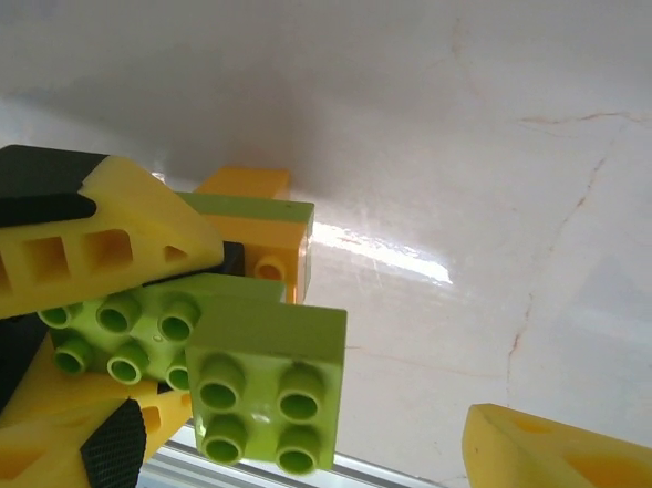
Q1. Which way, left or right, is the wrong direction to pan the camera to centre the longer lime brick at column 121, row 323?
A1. right

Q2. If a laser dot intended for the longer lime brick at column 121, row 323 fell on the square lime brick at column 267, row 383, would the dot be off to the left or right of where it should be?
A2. right

